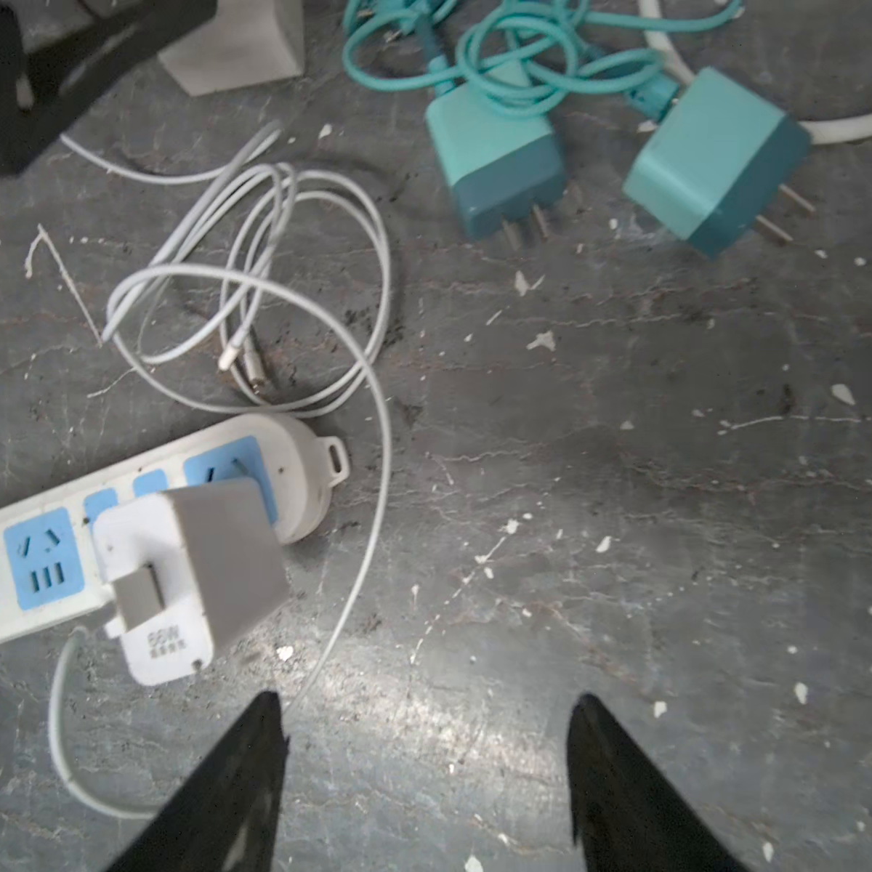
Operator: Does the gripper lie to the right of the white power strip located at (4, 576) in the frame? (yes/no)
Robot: yes
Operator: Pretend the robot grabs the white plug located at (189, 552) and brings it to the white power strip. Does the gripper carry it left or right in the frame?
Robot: left
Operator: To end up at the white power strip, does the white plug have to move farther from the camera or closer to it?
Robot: farther
